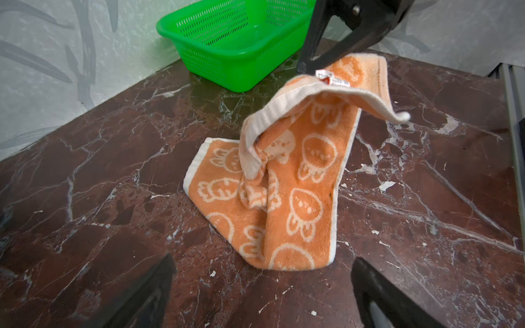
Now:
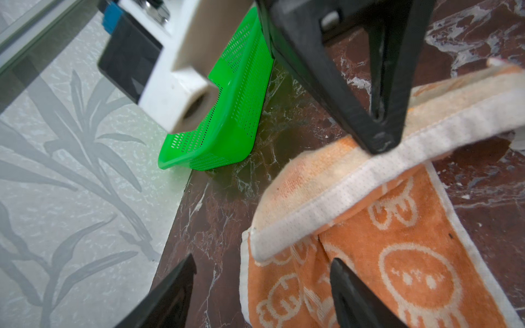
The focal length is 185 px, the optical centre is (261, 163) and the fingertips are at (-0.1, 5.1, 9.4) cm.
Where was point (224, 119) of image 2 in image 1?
[249, 50]
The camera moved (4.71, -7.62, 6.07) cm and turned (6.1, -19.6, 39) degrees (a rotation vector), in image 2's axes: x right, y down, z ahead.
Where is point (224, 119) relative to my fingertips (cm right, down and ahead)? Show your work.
Same point in image 1: (249, 50)
Lens distortion: small, but non-square pixels can throw off triangulation
Depth by eye ≈ 28.2 cm
Right of the camera ≈ -5.7 cm
Down from the camera ≈ -6.2 cm
From the fingertips = (right, down, depth) - fingertips = (-5.7, -6.2, 28.2) - (-0.1, 5.1, 9.4) = (-5.6, -11.3, 18.8) cm
Between the fingers? no
